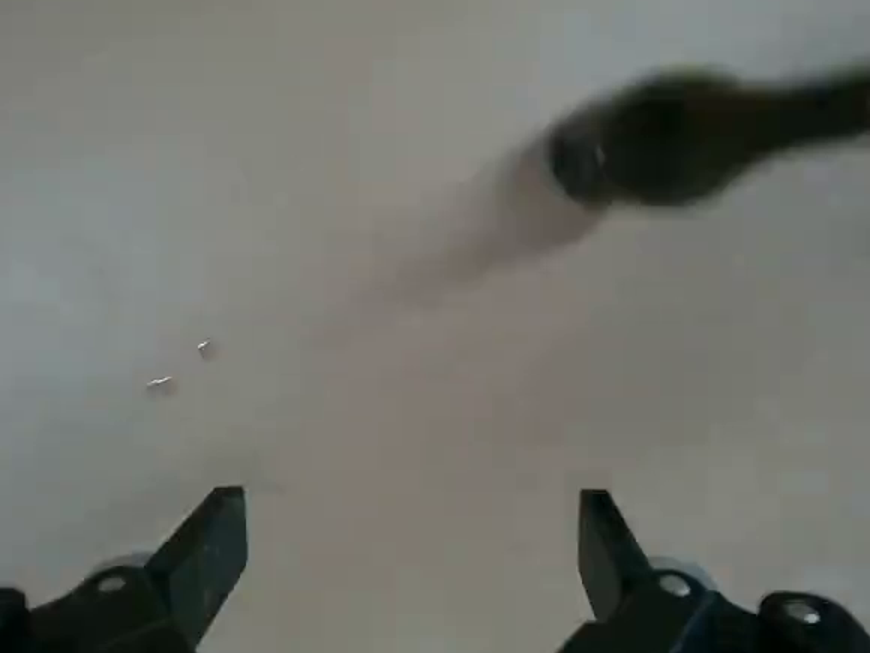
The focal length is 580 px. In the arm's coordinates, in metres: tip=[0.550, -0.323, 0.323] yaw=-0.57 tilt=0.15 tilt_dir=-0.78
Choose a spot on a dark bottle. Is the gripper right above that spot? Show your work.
Dark bottle: pixel (672, 140)
Where the gripper would land: (385, 310)
Error right in the image: about 0.155 m
Error up in the image: about 0.115 m
Image right, in the arm's axes = (cos(yaw), sin(yaw)) = (cos(-0.57), sin(-0.57)) = (0.842, -0.540)
Image up, in the arm's axes = (-sin(yaw), cos(yaw)) = (0.540, 0.842)
Move = error right * image right + error up * image up = 0.155 * (0.842, -0.540) + 0.115 * (0.540, 0.842) = (0.193, 0.013) m
New position = tip + move = (0.550, -0.323) + (0.193, 0.013) = (0.743, -0.310) m
Distance to move = sqrt(0.193^2 + 0.013^2) = 0.193 m
Lined up (within 0.02 m)? 0.193 >= 0.02, so no
